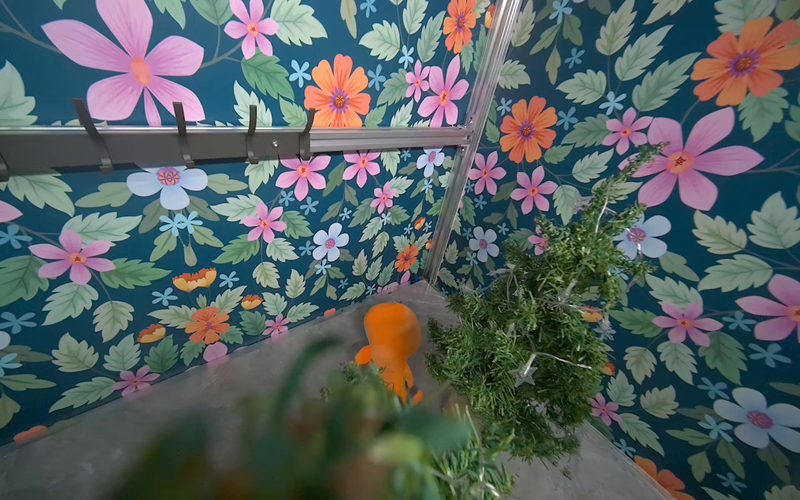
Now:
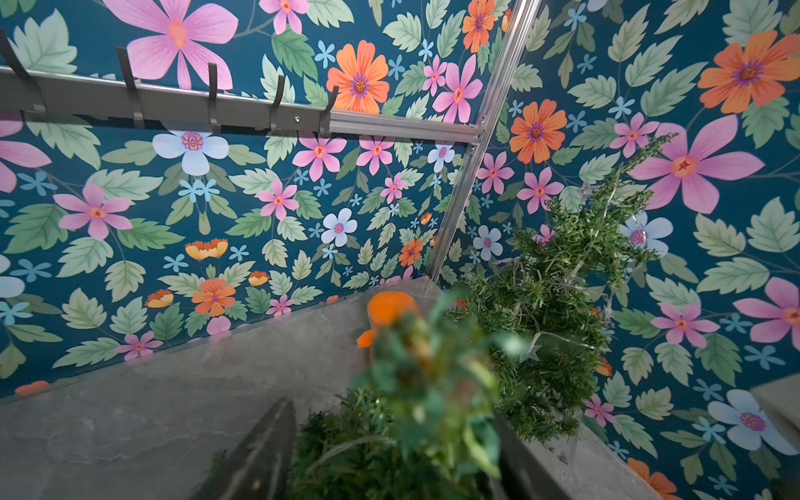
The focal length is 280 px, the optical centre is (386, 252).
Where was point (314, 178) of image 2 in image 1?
[300, 197]
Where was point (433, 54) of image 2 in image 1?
[414, 59]
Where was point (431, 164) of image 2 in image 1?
[421, 169]
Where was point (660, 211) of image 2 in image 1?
[657, 208]
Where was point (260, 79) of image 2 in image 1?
[233, 106]
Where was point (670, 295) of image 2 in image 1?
[671, 293]
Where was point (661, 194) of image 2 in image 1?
[658, 191]
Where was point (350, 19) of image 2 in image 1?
[323, 34]
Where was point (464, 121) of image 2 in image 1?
[452, 123]
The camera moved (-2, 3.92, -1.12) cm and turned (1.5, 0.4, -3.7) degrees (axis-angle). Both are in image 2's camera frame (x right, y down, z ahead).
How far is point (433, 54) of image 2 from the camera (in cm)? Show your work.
Same point in image 1: (414, 59)
Lens distortion: small, but non-square pixels can throw off triangulation
Depth: about 50.8 cm
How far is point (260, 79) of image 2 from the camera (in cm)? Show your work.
Same point in image 1: (233, 106)
Lens distortion: small, but non-square pixels can throw off triangulation
Depth: about 38.7 cm
